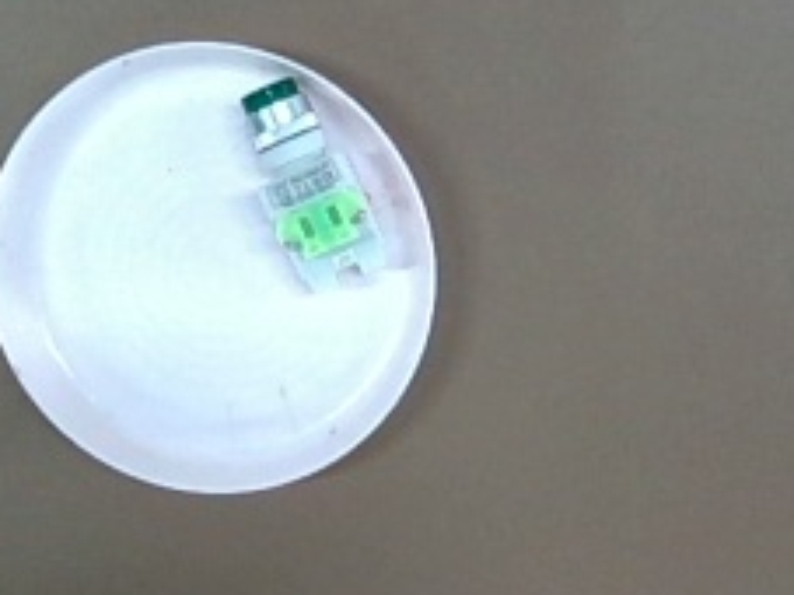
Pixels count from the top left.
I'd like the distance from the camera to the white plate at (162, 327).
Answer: 57.1 cm
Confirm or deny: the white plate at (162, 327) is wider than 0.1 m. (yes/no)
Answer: yes
